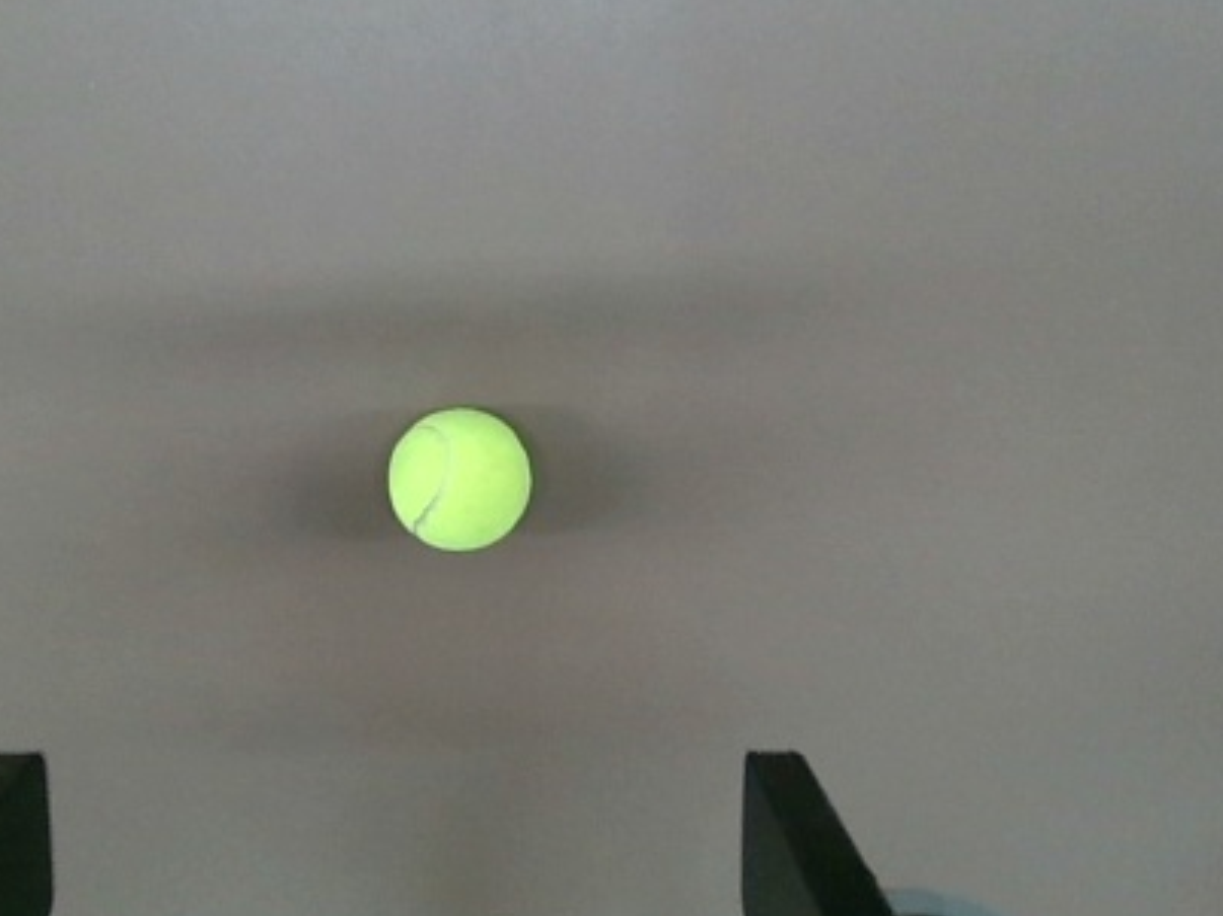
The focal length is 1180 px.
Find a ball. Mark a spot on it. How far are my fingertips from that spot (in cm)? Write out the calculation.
Where the fingertips would meet: pixel (401, 775), depth ≈ 16.4 cm
Ball: pixel (457, 473), depth ≈ 50.9 cm
Forward = object depth - fingertip depth = 50.9 - 16.4 = 34.5 cm
Right of the fingertips ≈ 0.3 cm
Down from the fingertips ≈ 0.0 cm
Distance = √(forward² + right² + down²) = √(34.5² + 0.3² + 0.0²) = 34.5 cm
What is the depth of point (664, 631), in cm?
60.5
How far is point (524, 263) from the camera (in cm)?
56.4
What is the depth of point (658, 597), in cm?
60.0
